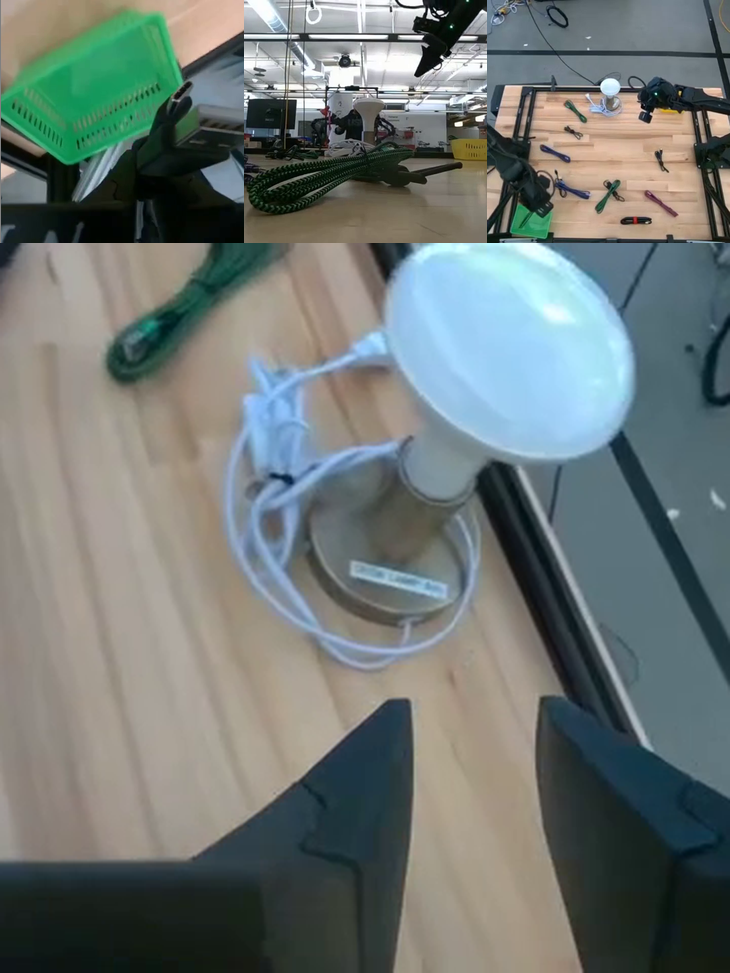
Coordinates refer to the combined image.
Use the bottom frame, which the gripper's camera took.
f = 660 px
<question>What advance is still needed to bring the fingertips level with the small label at (394, 580), in cm? Roughly is fine.</question>
<answer>~23 cm</answer>
<question>In this wrist-cam shot, is the small label at (394, 580) on the left or the right side of the fingers?</question>
<answer>left</answer>
